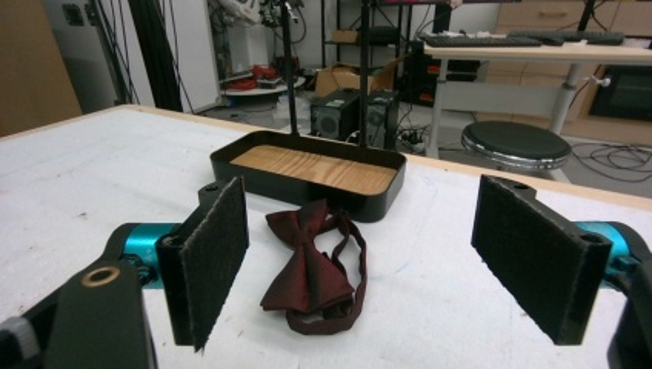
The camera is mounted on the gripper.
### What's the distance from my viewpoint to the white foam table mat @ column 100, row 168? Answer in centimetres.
~40.9 cm.

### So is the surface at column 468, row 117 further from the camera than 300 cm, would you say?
No.

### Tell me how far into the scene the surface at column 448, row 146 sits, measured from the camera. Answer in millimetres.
~2052 mm.

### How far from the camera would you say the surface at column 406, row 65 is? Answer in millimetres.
~2661 mm.

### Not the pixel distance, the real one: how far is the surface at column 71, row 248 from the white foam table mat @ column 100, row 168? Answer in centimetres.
~16.5 cm.

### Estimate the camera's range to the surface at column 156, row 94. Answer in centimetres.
~138.5 cm.

